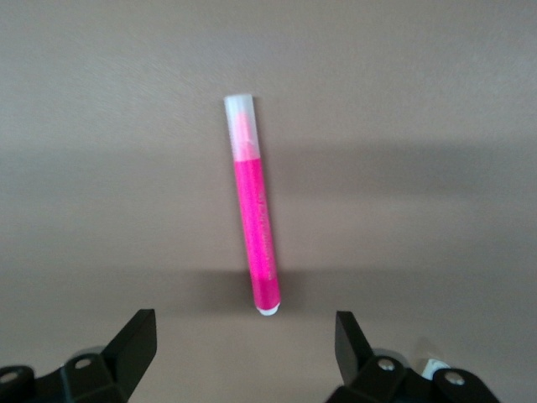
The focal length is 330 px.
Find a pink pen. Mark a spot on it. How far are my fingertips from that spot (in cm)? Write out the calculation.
Where the fingertips would meet: pixel (249, 321), depth ≈ 16.4 cm
Pink pen: pixel (239, 105), depth ≈ 17.8 cm
Forward = object depth - fingertip depth = 17.8 - 16.4 = 1.4 cm
Right of the fingertips ≈ -0.6 cm
Down from the fingertips ≈ -11.3 cm
Distance = sqrt(forward^2 + right^2 + down^2) = sqrt(1.4^2 + (-0.6)^2 + (-11.3)^2) = 11.4 cm
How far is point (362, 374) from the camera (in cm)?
10.2
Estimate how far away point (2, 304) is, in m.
0.224
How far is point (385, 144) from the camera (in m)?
0.184
